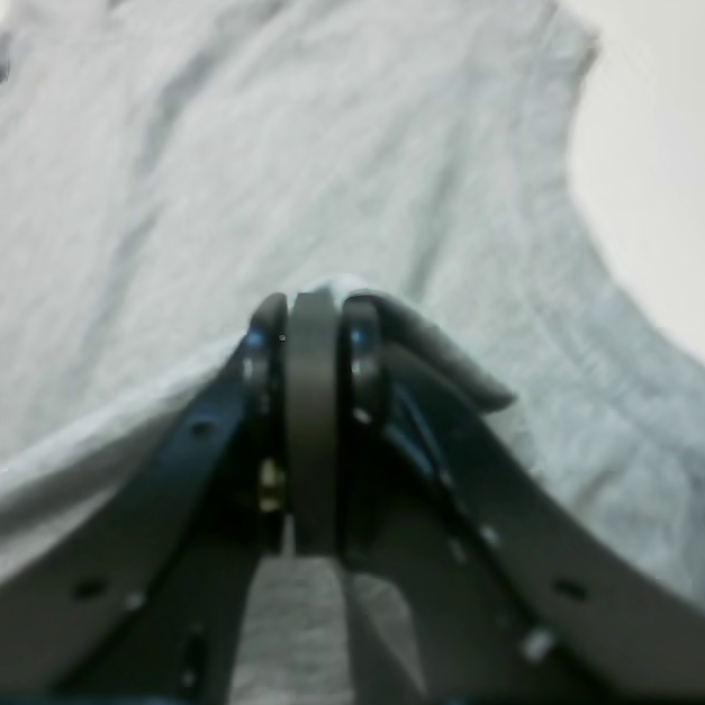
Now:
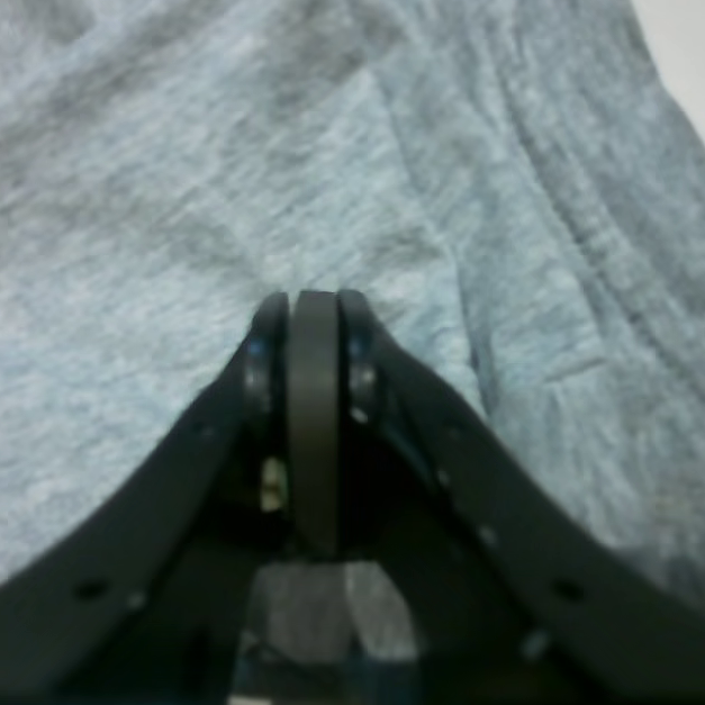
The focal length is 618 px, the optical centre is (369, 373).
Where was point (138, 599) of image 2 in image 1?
on the gripper
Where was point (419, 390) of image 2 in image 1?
on the gripper
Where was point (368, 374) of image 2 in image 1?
on the gripper
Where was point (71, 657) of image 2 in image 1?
on the gripper
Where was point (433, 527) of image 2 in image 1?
on the gripper
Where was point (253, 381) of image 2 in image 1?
on the gripper
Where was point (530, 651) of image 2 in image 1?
on the gripper
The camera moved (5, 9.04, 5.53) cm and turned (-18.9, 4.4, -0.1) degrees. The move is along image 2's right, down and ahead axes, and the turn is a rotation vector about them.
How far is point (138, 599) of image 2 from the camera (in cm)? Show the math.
Match in image 1: it moves with the camera, so can't triangulate
Depth ≈ 5.6 cm
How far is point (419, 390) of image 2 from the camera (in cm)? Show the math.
Match in image 1: it moves with the camera, so can't triangulate
Depth ≈ 9.0 cm
